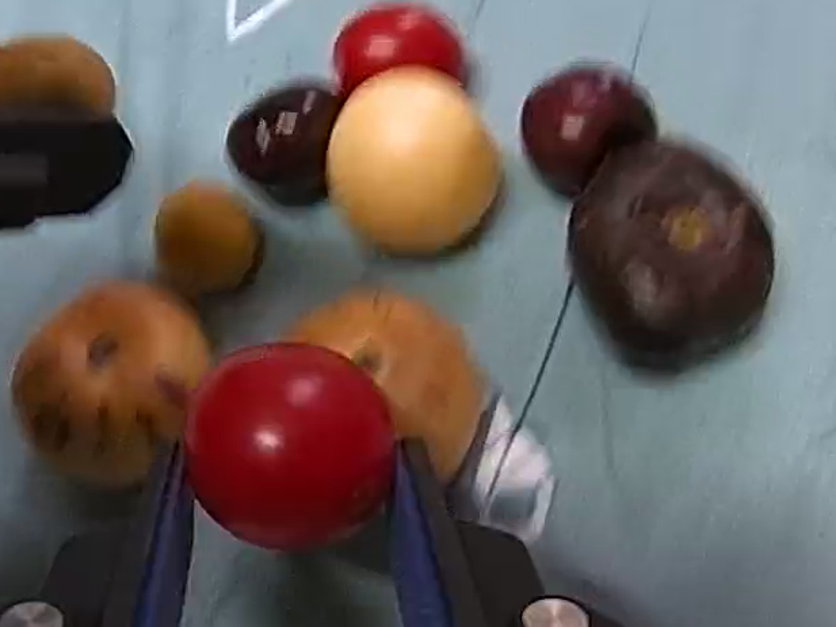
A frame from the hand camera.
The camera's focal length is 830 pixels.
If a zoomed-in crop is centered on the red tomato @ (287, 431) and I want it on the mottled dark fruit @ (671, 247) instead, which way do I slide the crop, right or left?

right

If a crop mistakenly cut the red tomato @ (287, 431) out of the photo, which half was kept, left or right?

right

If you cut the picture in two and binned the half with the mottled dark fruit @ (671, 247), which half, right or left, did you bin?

right

